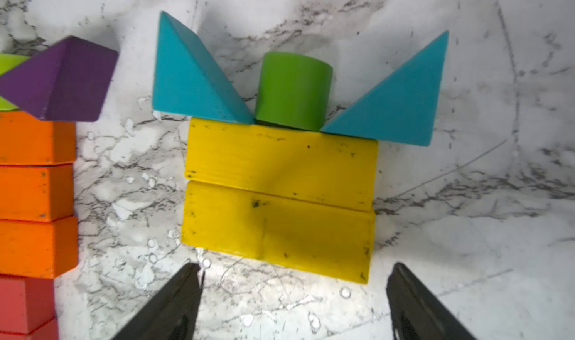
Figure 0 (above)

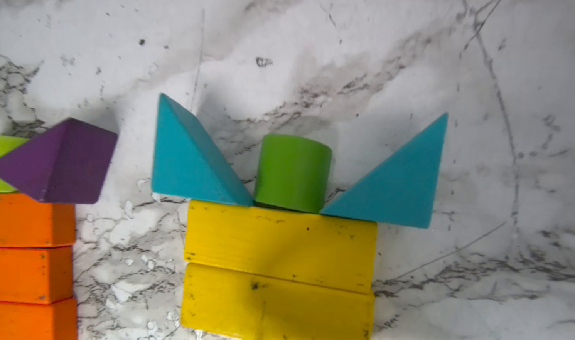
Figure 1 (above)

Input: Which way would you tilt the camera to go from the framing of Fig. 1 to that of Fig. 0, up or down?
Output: Down.
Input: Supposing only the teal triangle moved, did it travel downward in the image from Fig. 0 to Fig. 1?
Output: Yes.
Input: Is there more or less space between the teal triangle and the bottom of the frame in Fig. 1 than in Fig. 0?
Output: Less.
